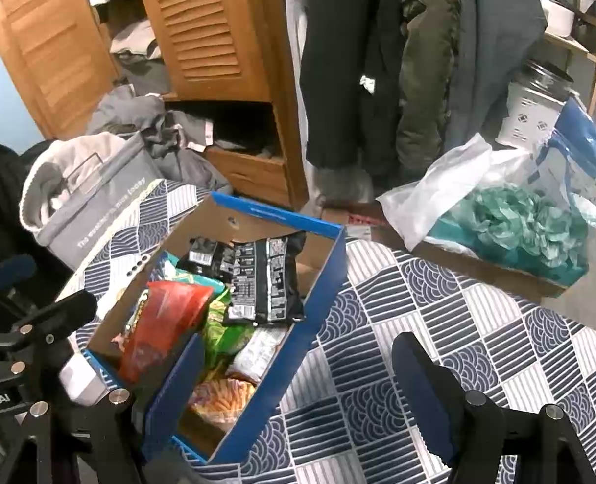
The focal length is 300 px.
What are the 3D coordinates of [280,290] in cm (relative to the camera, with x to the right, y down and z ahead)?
(-1.8, 4.8, 29.8)

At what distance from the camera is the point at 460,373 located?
0.324 meters

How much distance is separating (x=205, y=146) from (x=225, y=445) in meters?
0.966

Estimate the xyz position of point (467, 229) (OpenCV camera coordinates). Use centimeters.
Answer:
(28.4, -2.4, 44.9)

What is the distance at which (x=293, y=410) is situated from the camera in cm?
32.2

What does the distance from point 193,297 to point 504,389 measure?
16.49 inches

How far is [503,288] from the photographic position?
0.500m

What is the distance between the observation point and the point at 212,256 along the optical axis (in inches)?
15.03

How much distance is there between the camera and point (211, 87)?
30.11 inches

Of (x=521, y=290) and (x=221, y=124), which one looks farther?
(x=221, y=124)

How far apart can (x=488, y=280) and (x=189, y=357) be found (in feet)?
1.908

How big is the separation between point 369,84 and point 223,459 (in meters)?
0.627

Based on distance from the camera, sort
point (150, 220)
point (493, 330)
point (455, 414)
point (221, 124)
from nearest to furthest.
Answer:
point (455, 414), point (493, 330), point (150, 220), point (221, 124)

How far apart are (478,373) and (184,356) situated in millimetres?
379

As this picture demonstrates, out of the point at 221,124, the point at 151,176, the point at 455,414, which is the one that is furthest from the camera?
the point at 221,124

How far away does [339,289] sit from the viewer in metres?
0.425

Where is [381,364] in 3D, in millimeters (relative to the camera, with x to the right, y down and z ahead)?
(104, 151, 343)

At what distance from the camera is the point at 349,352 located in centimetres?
35.6

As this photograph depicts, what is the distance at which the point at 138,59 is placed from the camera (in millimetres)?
824

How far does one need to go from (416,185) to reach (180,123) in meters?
0.840

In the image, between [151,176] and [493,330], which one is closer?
[493,330]

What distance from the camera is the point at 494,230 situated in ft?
1.280

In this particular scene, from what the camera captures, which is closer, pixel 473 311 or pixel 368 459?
pixel 368 459
